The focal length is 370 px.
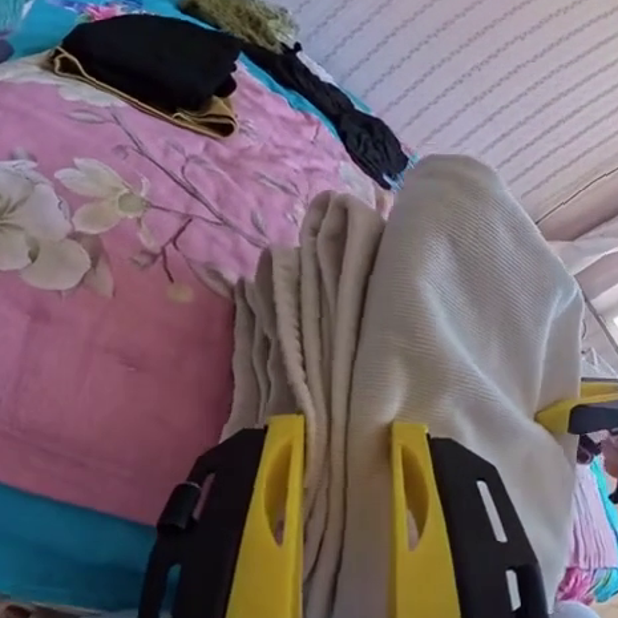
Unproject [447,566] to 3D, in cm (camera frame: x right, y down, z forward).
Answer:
(2.8, 5.1, 5.9)

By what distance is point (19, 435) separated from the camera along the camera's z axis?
0.502ft

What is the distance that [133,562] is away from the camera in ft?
0.546

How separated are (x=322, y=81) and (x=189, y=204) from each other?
119.9 centimetres

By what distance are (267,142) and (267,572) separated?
0.603 metres

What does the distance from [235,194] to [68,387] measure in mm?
268

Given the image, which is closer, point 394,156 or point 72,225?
point 72,225

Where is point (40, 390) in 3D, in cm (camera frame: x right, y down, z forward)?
(-14.2, 3.2, 16.9)

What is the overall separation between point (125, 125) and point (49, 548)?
36.5cm

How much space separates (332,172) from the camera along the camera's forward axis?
0.710 m

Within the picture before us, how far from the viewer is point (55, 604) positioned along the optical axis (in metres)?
0.150

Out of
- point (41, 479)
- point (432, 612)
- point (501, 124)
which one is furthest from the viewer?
point (501, 124)

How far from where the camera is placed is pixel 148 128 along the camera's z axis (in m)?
0.375

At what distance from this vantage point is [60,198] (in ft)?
0.766

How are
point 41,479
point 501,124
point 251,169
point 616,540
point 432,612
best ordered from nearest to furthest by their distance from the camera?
point 432,612
point 41,479
point 251,169
point 616,540
point 501,124

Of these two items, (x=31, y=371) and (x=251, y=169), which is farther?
(x=251, y=169)

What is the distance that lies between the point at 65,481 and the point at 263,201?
0.342 m

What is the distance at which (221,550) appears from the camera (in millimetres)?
67

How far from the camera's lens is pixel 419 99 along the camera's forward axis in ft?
6.400

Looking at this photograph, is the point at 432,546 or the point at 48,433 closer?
the point at 432,546

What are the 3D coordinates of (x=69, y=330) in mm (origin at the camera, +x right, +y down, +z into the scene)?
(-136, 4, 194)

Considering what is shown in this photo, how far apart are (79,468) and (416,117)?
91.26 inches

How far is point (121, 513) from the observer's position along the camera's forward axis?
0.553ft
